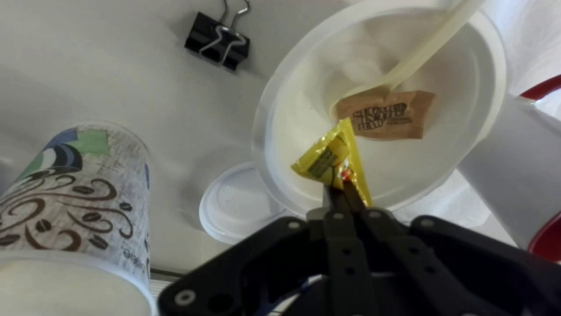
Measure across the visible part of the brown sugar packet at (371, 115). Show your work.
Actual span: about 6.2 cm
Edges: (336, 116), (426, 115)
Span in pixels = sqrt((426 - 336)^2 + (116 - 115)^2) = 90 px
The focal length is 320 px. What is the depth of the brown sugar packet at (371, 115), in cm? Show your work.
Depth = focal length * actual span / span in pixels = 320 * 6.2 / 90 = 22.0 cm
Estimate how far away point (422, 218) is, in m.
0.12
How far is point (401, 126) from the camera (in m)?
0.23
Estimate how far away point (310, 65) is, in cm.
20.9
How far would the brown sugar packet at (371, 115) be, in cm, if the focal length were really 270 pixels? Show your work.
Depth = focal length * actual span / span in pixels = 270 * 6.2 / 90 = 18.6 cm
